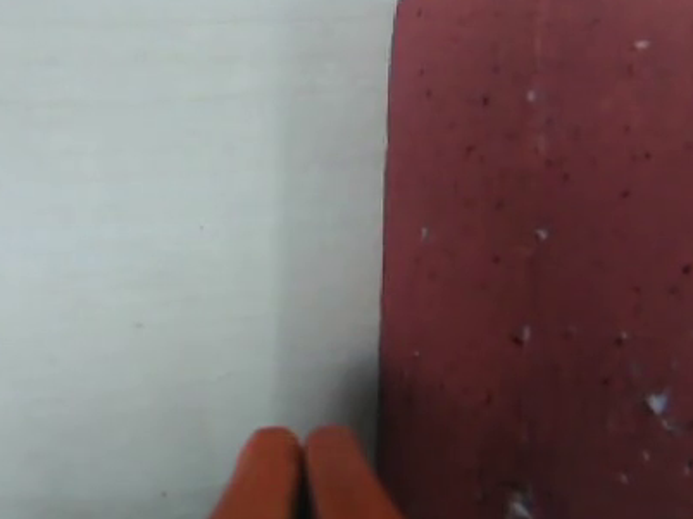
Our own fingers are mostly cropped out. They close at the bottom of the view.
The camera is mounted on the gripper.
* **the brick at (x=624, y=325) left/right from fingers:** 3.9 centimetres right
